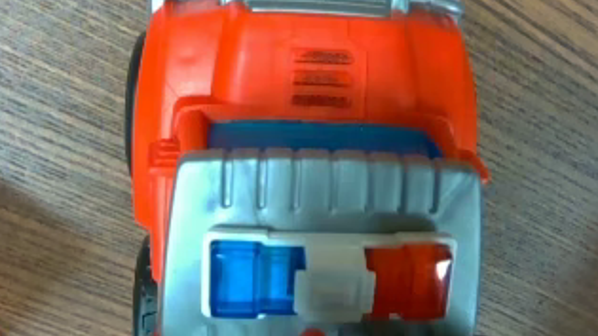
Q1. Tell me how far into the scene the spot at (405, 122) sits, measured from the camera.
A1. 8.7 cm

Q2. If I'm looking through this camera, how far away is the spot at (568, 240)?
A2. 15.3 cm

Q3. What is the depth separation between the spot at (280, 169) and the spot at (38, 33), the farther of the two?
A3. 5.2 cm

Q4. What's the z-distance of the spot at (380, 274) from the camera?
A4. 7.8 cm

